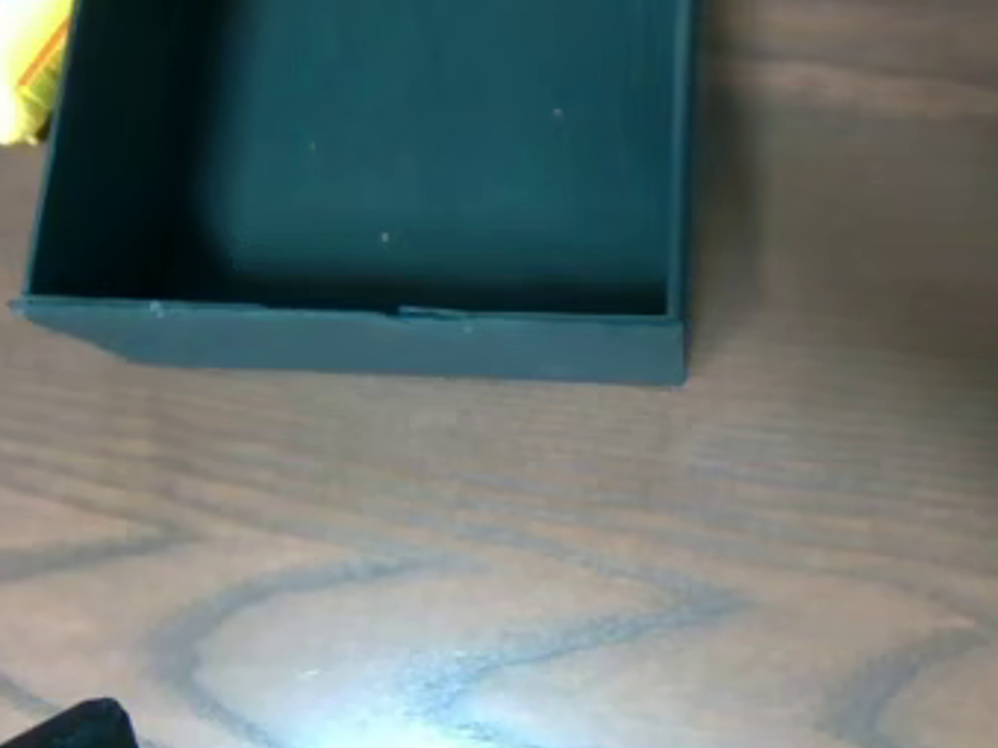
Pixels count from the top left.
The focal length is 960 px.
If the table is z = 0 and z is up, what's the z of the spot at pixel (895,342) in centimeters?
Its height is 0.0 cm.
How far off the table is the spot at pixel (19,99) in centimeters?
It's 3.3 cm up.
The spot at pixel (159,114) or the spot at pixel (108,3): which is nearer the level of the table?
It's the spot at pixel (159,114).
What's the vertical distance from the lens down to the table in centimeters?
The camera is at 33.4 cm.
